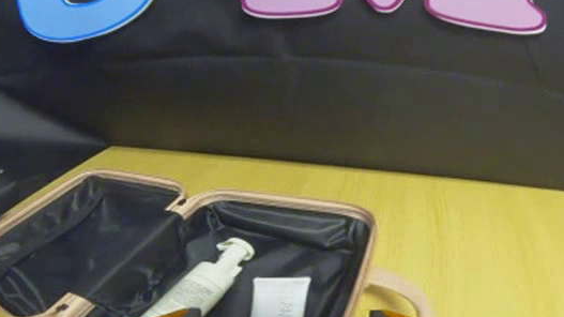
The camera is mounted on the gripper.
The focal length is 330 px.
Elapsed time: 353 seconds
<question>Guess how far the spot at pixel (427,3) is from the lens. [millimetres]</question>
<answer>301 millimetres.</answer>
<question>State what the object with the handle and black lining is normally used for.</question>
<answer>carrying belongings when travelling</answer>
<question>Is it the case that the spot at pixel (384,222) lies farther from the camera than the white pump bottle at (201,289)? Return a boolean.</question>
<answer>True</answer>
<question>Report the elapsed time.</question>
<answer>353 seconds</answer>
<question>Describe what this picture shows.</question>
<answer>An open pinkish case with a black lining holds a white pump bottle and another white item on a light wooden surface, with a black backdrop and colourful cutouts behind it.</answer>
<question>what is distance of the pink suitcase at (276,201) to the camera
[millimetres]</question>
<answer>373 millimetres.</answer>
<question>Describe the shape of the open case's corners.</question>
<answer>rounded</answer>
